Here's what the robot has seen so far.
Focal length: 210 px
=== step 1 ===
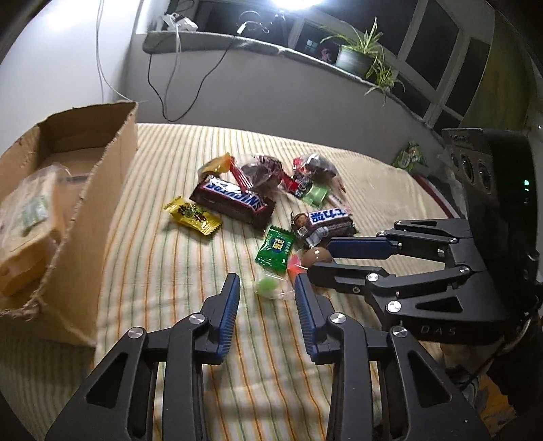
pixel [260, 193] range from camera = 8.4 inches
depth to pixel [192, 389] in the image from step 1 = 1.7 inches
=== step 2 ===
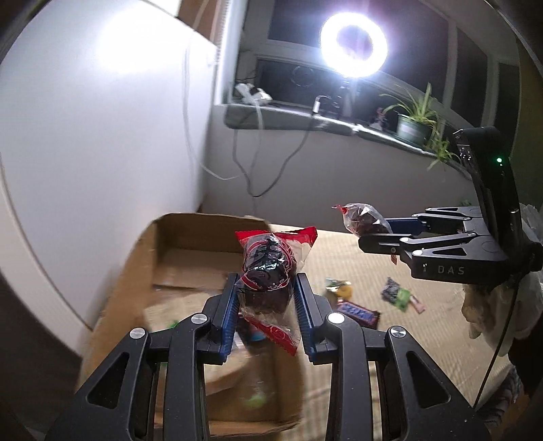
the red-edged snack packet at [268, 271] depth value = 3.9 inches
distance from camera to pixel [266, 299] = 3.9 inches
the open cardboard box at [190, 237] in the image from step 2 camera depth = 11.9 inches
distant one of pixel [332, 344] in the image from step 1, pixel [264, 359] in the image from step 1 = Pixel [264, 359] in the image from step 1
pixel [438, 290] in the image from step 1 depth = 3.3 inches
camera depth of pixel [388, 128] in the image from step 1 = 29.1 inches
